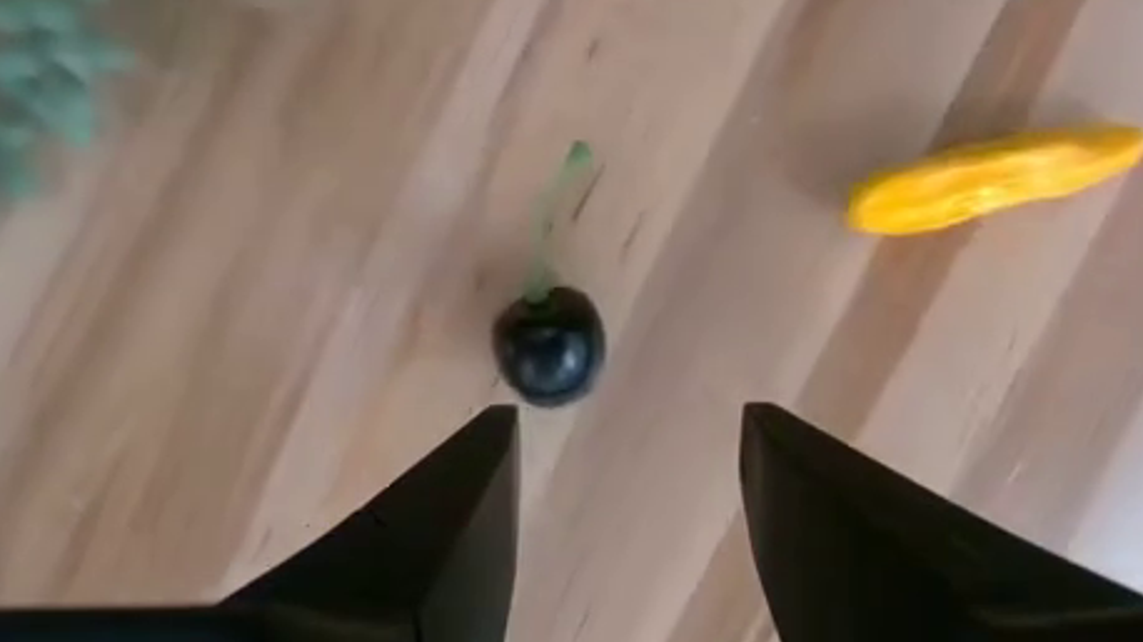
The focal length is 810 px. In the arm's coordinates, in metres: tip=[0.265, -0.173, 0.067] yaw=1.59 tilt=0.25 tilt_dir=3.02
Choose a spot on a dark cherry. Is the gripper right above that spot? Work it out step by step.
Dark cherry: at (545, 330)
Going straight down, the gripper lands at: (604, 356)
Gap right in the image ≈ -0.012 m
Gap up in the image ≈ 0.006 m
Image right, in the arm's axes = (cos(yaw), sin(yaw)) = (cos(1.59), sin(1.59)) = (-0.019, 1.000)
Image up, in the arm's axes = (-sin(yaw), cos(yaw)) = (-1.000, -0.019)
Move = gap right × image right + gap up × image up = -0.012 × (-0.019, 1.000) + 0.006 × (-1.000, -0.019) = (-0.006, -0.012) m
Target = tip + move = (0.265, -0.173) + (-0.006, -0.012) = (0.259, -0.185) m
Length of the move = √((-0.006)² + (-0.012)²) = 0.013 m
Lined up (within 0.02 m)? 0.013 < 0.02, so yes
